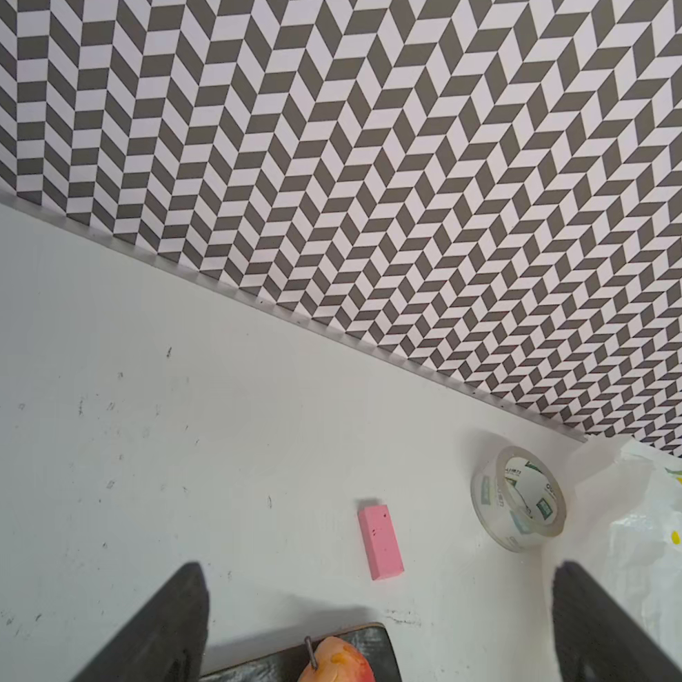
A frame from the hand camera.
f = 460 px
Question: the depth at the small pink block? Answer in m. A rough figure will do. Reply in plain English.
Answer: The range from the camera to the small pink block is 0.46 m.

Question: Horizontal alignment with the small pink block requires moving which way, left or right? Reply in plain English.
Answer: With the gripper as reference, the small pink block sits to the right.

